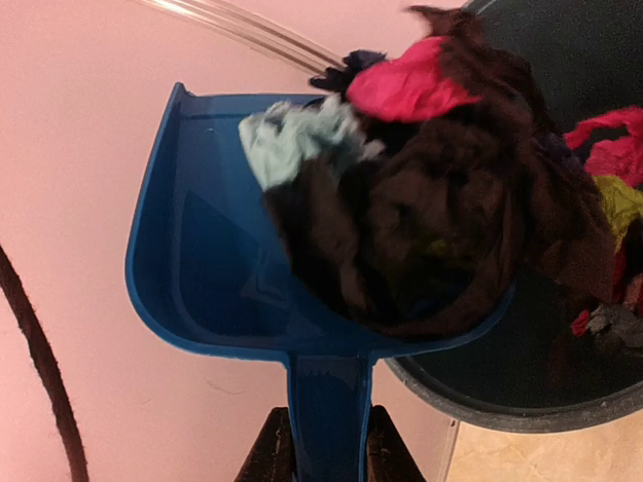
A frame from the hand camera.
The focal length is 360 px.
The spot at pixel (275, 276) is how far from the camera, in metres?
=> That's 0.116 metres.
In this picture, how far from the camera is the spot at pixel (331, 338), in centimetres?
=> Approximately 10.6 centimetres.
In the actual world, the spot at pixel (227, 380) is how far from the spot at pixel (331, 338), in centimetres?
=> About 27.6 centimetres.
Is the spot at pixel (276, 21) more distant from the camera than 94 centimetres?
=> No
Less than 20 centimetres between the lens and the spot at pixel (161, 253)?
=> Yes
